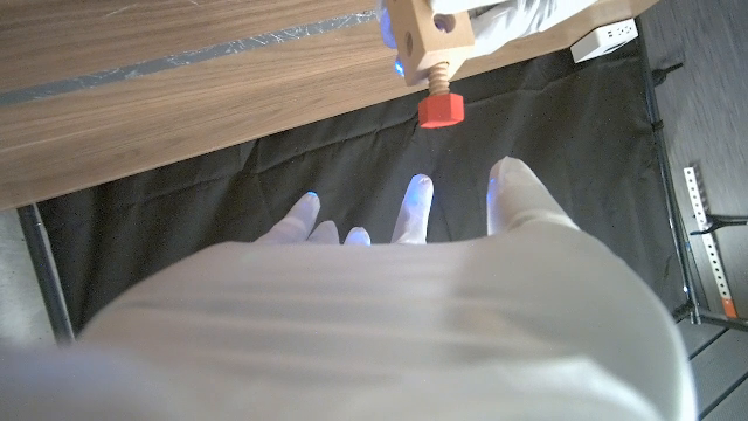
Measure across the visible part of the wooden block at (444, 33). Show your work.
Actual span ≈ 3.9 cm
Edge pixels: (397, 43), (471, 28)
Span in pixels = √((471 - 397)² + (43 - 28)²) = 76 px
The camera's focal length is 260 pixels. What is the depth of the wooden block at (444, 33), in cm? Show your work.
Depth = focal length · actual span / span in pixels = 260 · 3.9 / 76 = 13.3 cm
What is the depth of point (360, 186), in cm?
58.8
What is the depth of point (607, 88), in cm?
77.6
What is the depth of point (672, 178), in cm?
82.1
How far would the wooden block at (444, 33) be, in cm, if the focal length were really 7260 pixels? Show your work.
Depth = focal length · actual span / span in pixels = 7260 · 3.9 / 76 = 372.6 cm
